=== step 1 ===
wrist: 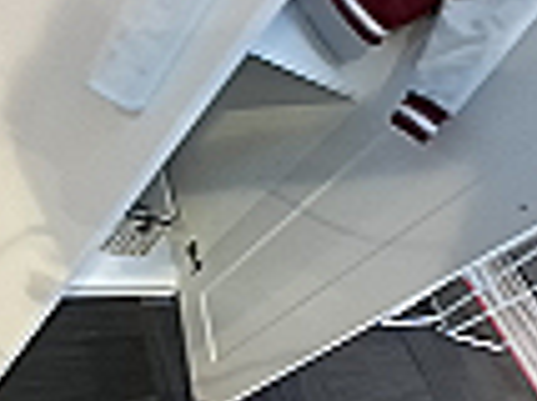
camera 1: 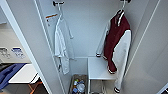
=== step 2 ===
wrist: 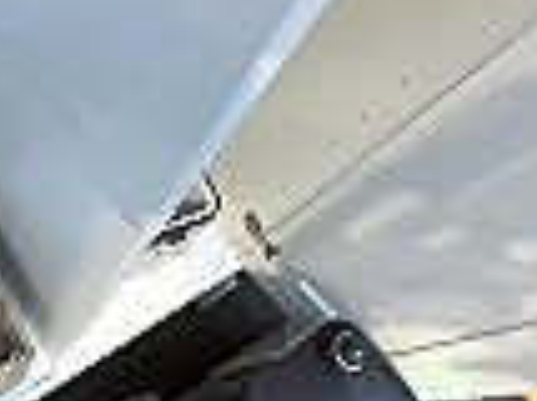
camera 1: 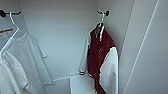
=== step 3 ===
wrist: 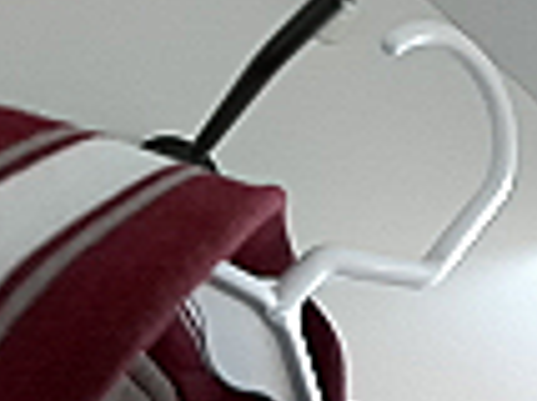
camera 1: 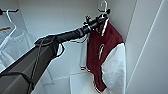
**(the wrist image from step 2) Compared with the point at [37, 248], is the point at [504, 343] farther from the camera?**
yes

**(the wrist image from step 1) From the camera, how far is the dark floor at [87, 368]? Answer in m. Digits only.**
1.03

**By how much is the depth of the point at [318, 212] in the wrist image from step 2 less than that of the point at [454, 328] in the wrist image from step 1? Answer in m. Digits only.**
1.70

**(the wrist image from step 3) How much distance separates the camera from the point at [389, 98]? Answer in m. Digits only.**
0.31

